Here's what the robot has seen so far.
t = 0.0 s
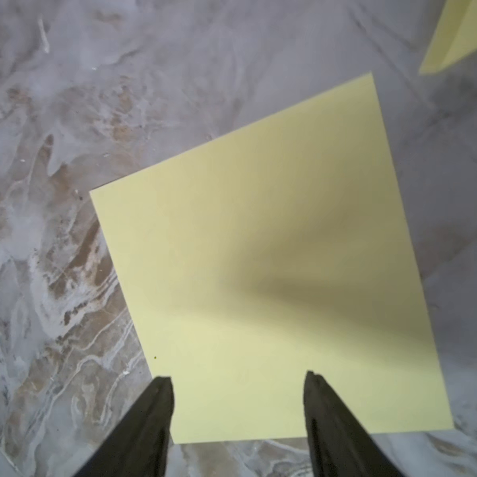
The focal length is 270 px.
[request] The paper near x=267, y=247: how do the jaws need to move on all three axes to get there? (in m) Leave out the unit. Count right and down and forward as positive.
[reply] [0.012, -0.027, 0.048]
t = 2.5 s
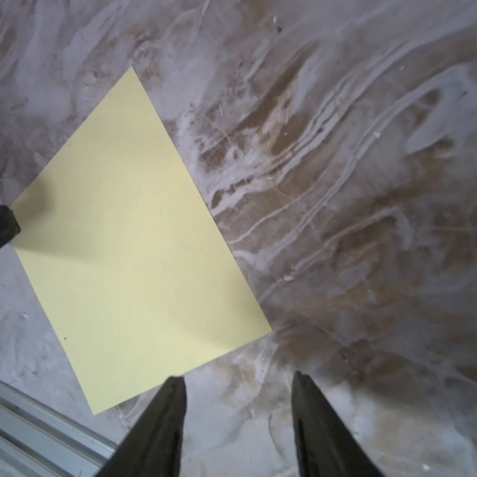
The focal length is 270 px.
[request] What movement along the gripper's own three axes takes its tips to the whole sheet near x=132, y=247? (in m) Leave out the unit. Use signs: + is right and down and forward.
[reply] [-0.063, -0.014, 0.071]
